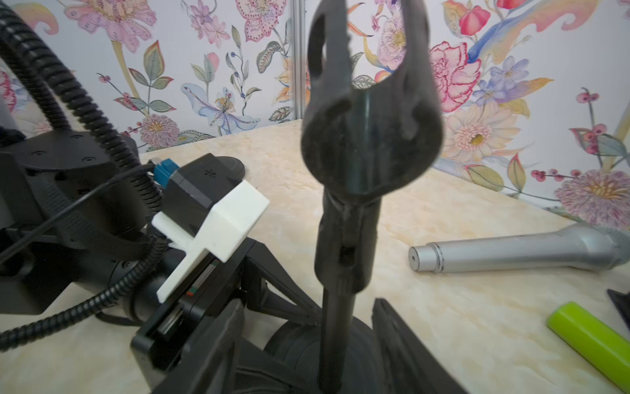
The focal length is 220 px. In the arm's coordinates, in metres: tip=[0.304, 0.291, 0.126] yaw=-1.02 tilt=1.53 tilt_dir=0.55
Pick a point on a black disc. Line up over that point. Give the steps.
Black disc: at (292, 352)
Going straight down, the gripper lands at: (309, 314)
Offset right in the image ≈ -0.011 m
Offset up in the image ≈ 0.029 m, ignoring height (the point only appears below the landing spot because of the viewpoint)
Image right, in the arm's axes = (cos(yaw), sin(yaw)) = (cos(-1.02), sin(-1.02)) = (0.523, -0.852)
Image up, in the arm's axes = (-sin(yaw), cos(yaw)) = (0.852, 0.523)
Move = offset right × image right + offset up × image up = -0.011 × (0.523, -0.852) + 0.029 × (0.852, 0.523) = (0.019, 0.025) m
Target = tip + move = (0.304, 0.291) + (0.019, 0.025) = (0.323, 0.316) m
Length of the move = √(0.019² + 0.025²) = 0.031 m
Lined up to begin with (within 0.02 m)? 0.031 ≥ 0.02, so no
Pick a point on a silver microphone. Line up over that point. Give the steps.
Silver microphone: at (453, 257)
Going straight down, the gripper lands at: (309, 314)
Offset right in the image ≈ 0.160 m
Offset up in the image ≈ 0.120 m
Image right, in the arm's axes = (cos(yaw), sin(yaw)) = (cos(-1.02), sin(-1.02)) = (0.523, -0.852)
Image up, in the arm's axes = (-sin(yaw), cos(yaw)) = (0.852, 0.523)
Move = offset right × image right + offset up × image up = 0.160 × (0.523, -0.852) + 0.120 × (0.852, 0.523) = (0.186, -0.074) m
Target = tip + move = (0.304, 0.291) + (0.186, -0.074) = (0.490, 0.217) m
Length of the move = √(0.186² + (-0.074)²) = 0.200 m
Lined up to begin with (within 0.02 m)? 0.200 ≥ 0.02, so no
